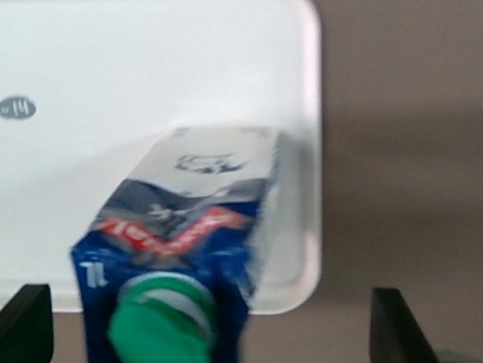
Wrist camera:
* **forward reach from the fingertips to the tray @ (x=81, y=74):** 198 mm
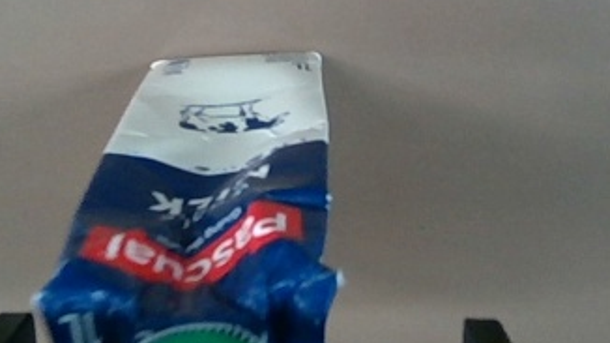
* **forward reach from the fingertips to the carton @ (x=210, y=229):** 8 mm
